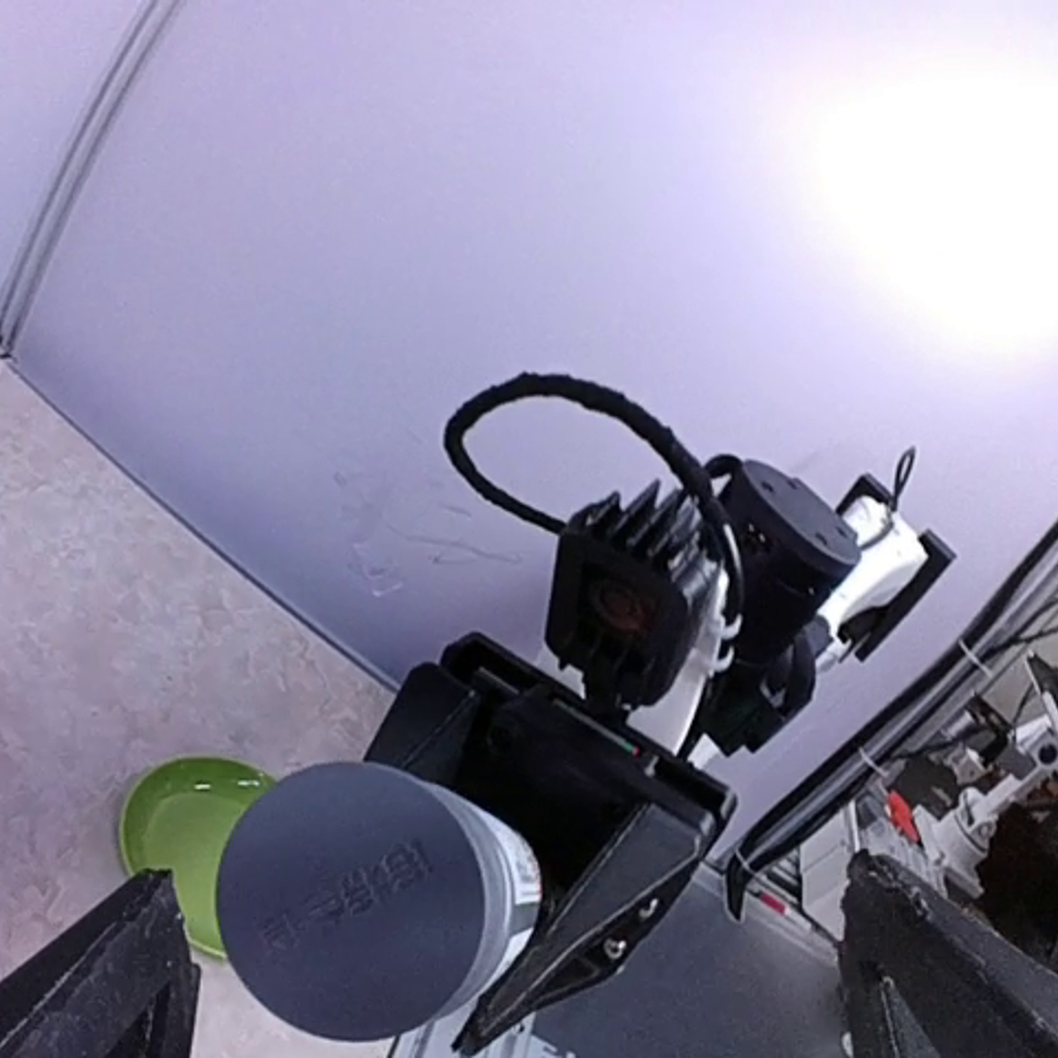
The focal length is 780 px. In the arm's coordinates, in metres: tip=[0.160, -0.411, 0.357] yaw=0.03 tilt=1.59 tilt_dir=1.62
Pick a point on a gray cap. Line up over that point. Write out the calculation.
Gray cap: at (353, 893)
Spot straight below the gripper: (365, 1031)
Error right in the image ≈ -0.010 m
Error up in the image ≈ 0.020 m
Image right, in the arm's axes = (cos(yaw), sin(yaw)) = (cos(0.03), sin(0.03)) = (1.000, 0.030)
Image up, in the arm's axes = (-sin(yaw), cos(yaw)) = (-0.030, 1.000)
Move = error right * image right + error up * image up = -0.010 * (1.000, 0.030) + 0.020 * (-0.030, 1.000) = (-0.011, 0.020) m
New position = tip + move = (0.160, -0.411) + (-0.011, 0.020) = (0.149, -0.391) m
Length of the move = sqrt((-0.011)^2 + 0.020^2) = 0.023 m
Already lined up (within 0.02 m)? 0.023 >= 0.02, so no
